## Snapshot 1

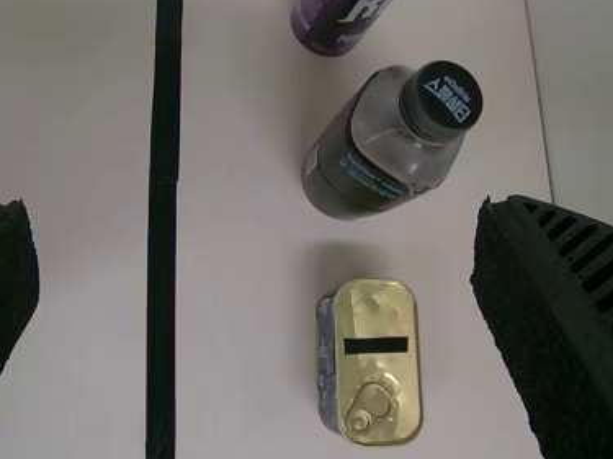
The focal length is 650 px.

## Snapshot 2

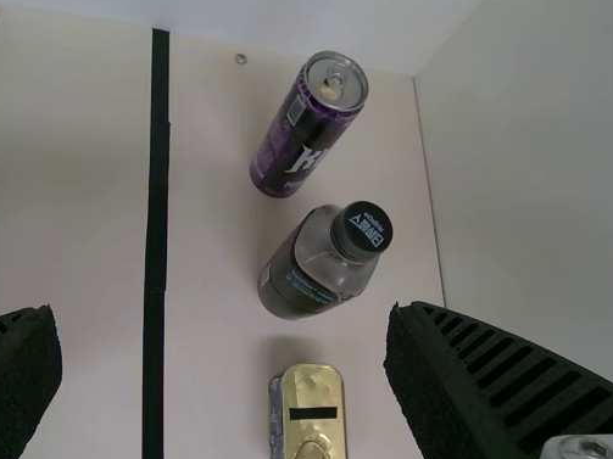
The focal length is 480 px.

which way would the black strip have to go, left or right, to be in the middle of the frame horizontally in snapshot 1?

right

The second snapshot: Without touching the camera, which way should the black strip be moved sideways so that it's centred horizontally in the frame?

right

